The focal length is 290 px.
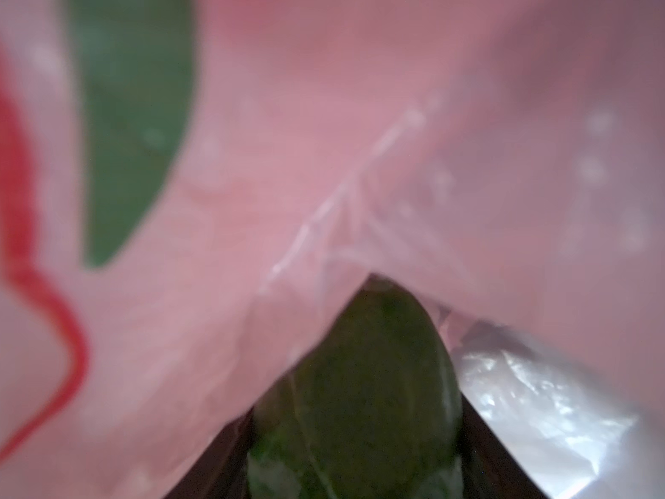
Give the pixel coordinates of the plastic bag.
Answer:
(343,148)

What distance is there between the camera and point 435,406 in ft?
0.215

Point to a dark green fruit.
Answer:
(365, 367)

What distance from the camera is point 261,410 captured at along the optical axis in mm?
72

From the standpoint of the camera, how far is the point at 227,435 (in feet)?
0.225

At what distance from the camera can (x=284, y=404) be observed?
2.65 inches
